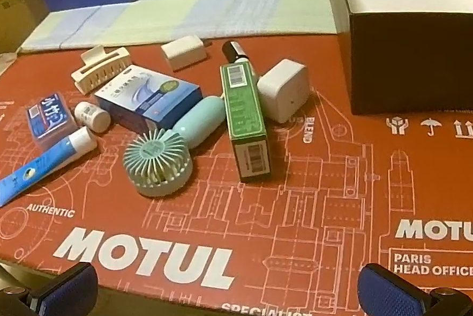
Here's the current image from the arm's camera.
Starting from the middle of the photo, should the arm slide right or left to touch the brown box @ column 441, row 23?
right

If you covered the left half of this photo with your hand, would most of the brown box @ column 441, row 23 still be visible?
yes

